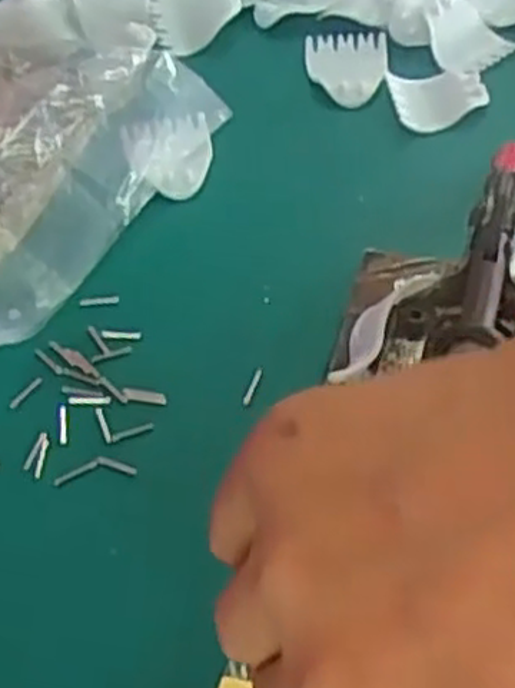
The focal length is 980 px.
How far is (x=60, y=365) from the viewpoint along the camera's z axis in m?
0.372

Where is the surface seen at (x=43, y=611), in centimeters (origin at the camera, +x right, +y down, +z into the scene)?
(-6.8, 8.6, 30.9)

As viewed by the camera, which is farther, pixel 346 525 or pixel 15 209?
pixel 15 209

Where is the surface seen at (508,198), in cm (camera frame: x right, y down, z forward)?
(8.4, -4.9, 33.1)

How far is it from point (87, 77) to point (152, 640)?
269mm

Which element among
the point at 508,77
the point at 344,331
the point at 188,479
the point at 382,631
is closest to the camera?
the point at 382,631

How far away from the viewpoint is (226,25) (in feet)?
1.623

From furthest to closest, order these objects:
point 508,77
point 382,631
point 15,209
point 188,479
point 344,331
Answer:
point 508,77 → point 15,209 → point 344,331 → point 188,479 → point 382,631

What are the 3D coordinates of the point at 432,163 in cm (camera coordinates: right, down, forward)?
(7.7, -8.0, 43.8)

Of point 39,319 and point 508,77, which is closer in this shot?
point 39,319

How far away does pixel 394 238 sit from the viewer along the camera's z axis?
40.8cm

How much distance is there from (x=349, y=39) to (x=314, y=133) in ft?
0.219

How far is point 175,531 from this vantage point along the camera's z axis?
0.323 meters

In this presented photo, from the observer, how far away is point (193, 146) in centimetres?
43.7

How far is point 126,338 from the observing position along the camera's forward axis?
379 millimetres

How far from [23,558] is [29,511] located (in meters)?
0.018

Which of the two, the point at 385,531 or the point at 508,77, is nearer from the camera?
the point at 385,531

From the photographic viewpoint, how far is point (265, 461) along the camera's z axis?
16.1 cm

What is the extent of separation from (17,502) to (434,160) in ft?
0.771

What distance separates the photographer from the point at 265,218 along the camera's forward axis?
1.398 feet

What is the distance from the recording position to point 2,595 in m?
0.314

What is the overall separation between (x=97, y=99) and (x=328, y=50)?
0.386 feet
